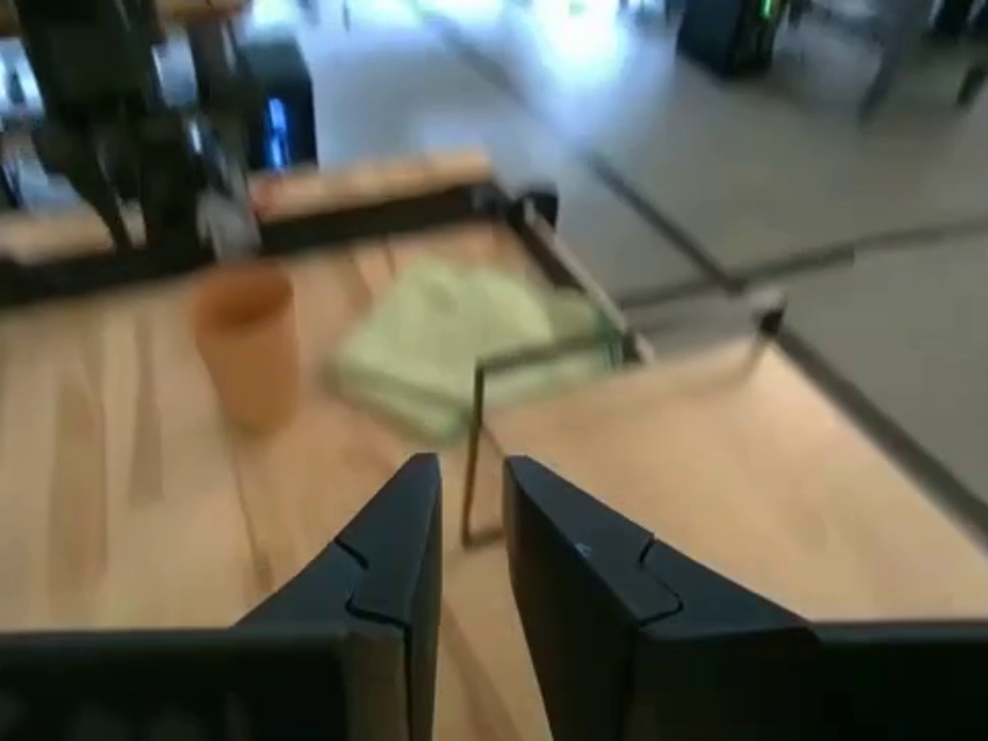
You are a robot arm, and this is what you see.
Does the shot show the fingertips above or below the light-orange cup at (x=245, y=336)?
below

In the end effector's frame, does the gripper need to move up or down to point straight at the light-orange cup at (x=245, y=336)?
down

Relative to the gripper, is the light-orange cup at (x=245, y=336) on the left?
yes

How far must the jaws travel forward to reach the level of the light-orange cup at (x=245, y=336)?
37.6 cm

